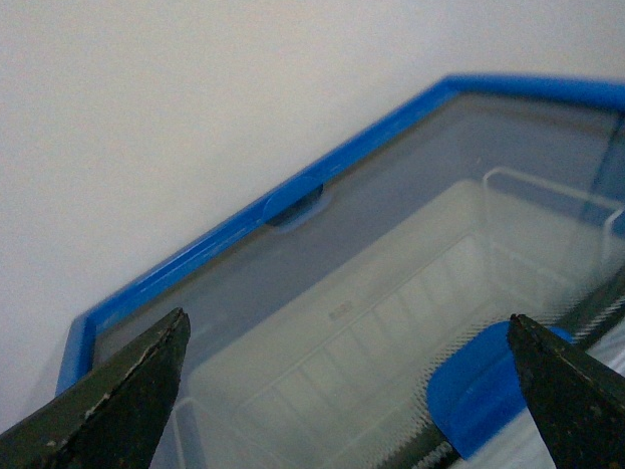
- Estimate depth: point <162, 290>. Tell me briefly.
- Roughly 41.1 cm.
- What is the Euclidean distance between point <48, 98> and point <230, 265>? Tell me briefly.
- It comes to 22.4 cm.
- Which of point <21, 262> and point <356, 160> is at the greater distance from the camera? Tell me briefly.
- My answer is point <356, 160>.
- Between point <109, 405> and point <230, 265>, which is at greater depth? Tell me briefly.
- Point <230, 265> is the more distant one.
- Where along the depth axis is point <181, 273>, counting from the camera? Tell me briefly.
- Looks like 42.1 cm.
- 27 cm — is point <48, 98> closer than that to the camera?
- No.
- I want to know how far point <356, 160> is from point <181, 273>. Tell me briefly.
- Approximately 24.7 cm.
